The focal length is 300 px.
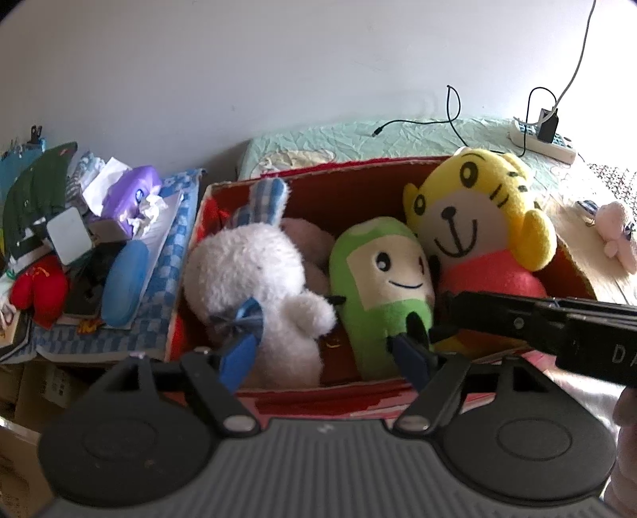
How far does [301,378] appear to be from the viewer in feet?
0.525

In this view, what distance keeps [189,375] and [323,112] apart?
62.0 cm

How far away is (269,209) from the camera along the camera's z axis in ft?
0.719

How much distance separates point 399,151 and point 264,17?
14.73 inches

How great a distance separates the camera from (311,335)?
168 mm

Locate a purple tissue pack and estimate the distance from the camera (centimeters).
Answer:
[131, 195], 43.7 centimeters

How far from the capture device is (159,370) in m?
0.083

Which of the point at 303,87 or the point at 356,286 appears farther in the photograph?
the point at 303,87

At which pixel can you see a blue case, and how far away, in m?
[126, 279], 0.351 m

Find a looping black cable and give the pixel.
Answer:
(454, 112)

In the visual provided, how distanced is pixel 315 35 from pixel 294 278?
0.525 metres

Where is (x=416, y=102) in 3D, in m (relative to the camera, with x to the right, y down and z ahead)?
(0.196, -0.364, 0.570)

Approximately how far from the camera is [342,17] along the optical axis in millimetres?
419

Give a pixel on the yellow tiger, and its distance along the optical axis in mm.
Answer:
[474, 215], 195 mm

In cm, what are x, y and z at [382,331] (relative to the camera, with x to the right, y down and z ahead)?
(3.4, 4.1, 18.1)

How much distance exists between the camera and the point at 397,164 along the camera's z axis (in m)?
0.254

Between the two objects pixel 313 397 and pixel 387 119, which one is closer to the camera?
pixel 313 397

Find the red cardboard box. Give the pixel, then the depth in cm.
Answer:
(346,191), 27.1 cm

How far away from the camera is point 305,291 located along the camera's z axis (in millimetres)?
182

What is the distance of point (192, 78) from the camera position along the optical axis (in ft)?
1.564

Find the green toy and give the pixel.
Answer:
(382, 279)

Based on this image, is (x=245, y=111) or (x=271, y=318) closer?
(x=271, y=318)

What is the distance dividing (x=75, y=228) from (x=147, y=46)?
0.392m
